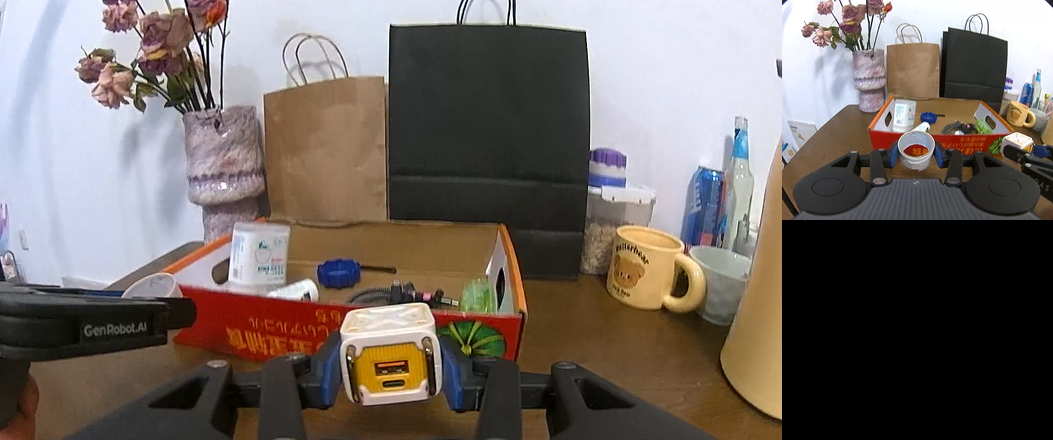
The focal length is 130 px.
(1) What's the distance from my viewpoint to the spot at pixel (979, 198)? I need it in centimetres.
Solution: 4.2 centimetres.
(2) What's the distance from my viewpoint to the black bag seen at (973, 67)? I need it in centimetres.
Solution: 39.7 centimetres.
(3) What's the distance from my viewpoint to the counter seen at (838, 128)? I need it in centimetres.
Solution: 35.6 centimetres.
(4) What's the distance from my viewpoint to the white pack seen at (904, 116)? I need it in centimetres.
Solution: 31.2 centimetres.
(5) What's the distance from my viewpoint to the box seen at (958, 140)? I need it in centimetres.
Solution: 23.4 centimetres.
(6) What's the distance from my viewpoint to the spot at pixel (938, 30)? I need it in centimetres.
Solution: 44.0 centimetres.
